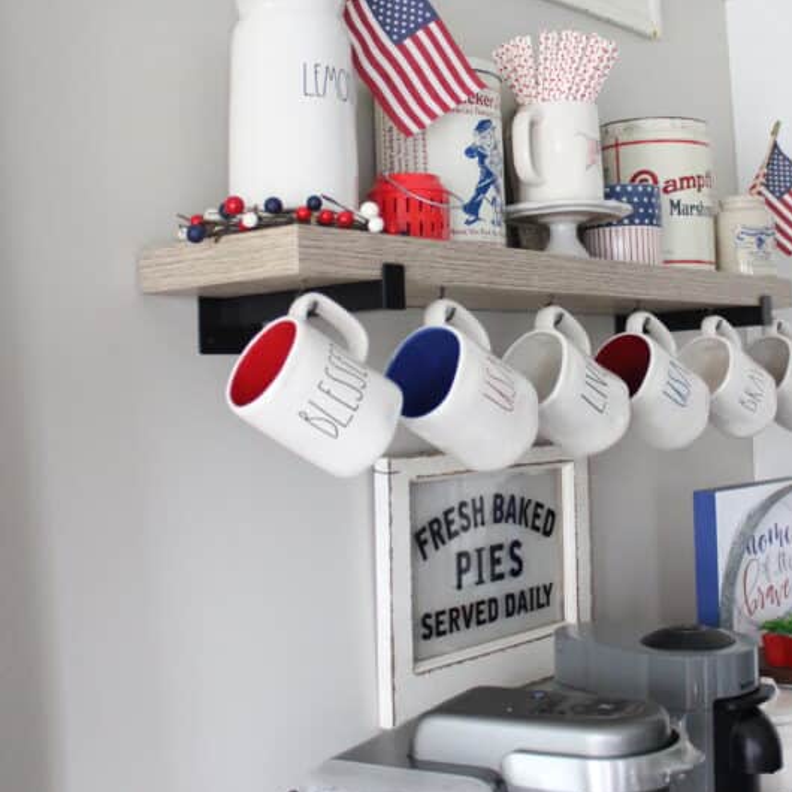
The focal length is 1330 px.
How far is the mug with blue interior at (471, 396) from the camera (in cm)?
103.3
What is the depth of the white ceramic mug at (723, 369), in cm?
144.5
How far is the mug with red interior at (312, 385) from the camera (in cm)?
93.1
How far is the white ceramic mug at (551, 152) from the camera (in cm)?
126.8
